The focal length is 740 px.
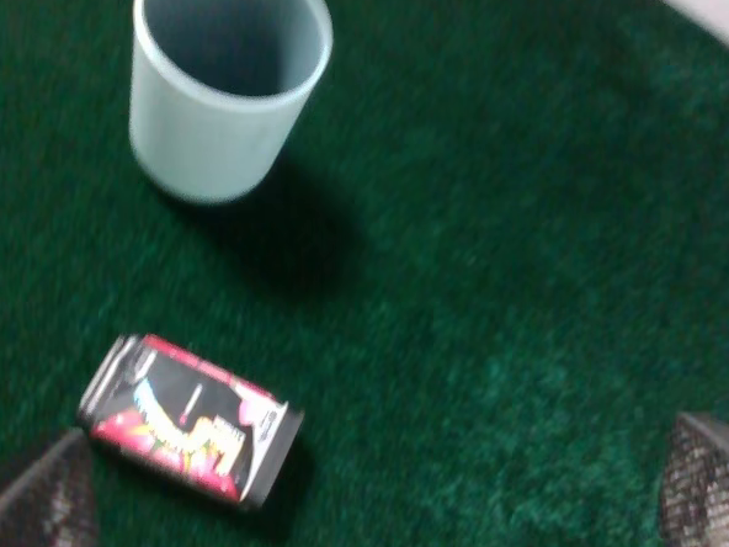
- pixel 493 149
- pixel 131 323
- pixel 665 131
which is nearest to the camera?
pixel 131 323

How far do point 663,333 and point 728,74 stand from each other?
0.676 feet

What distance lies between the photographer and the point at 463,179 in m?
0.411

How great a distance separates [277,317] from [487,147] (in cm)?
16.2

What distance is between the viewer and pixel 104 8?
37.3cm

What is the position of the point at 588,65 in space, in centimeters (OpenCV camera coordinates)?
(13.9, -12.9, 47.1)

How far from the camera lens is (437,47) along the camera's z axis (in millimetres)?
437

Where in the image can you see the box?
(191, 418)

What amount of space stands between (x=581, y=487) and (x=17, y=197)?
299 mm

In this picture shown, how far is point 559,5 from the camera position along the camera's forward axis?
0.481 m

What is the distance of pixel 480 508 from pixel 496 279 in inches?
4.64

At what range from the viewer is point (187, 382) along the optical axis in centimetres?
28.4

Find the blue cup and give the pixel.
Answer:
[229, 86]

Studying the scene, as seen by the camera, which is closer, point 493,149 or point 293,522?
point 293,522

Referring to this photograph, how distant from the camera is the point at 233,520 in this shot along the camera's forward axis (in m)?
0.313

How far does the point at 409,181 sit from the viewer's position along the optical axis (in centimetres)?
39.9

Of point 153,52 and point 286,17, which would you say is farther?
point 286,17

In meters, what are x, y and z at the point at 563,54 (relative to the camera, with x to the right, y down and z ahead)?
(0.123, -0.135, 0.467)

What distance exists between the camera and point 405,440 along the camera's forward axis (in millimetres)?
349
